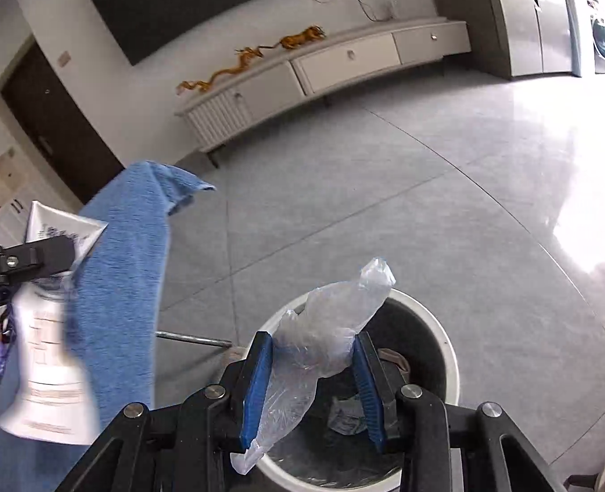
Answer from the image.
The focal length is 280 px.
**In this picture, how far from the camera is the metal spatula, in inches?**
Not visible.

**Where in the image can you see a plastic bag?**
(319, 339)

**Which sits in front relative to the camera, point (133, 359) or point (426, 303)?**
Point (133, 359).

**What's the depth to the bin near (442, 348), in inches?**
About 9.1 in.

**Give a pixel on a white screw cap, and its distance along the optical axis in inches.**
Not in the image.

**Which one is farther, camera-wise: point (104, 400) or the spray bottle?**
Not in frame.

